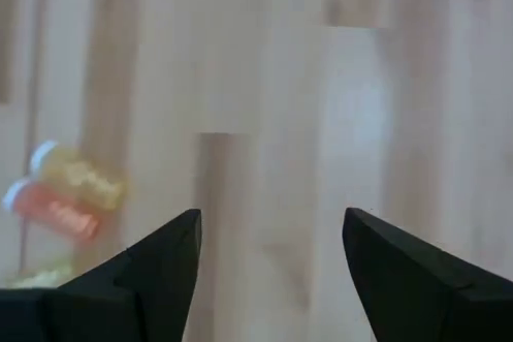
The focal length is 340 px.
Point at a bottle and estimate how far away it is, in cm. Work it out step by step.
Pixel: (58, 165)
Opposite edges: (67, 195), (87, 161)
Size in pixels = √((87 - 67)² + (195 - 161)²) = 39 px
True size ≈ 2.8 cm
Depth = focal length · true size / size in pixels = 340 · 2.8 / 39 = 24.4 cm
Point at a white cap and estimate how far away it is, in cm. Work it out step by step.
Pixel: (49, 145)
Opposite edges: (30, 169), (52, 140)
Size in pixels = √((52 - 30)² + (169 - 140)²) = 36 px
True size ≈ 2.8 cm
Depth = focal length · true size / size in pixels = 340 · 2.8 / 36 = 26.4 cm
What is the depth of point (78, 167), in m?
0.250
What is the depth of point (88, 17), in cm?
25.2
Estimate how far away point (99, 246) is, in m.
0.248
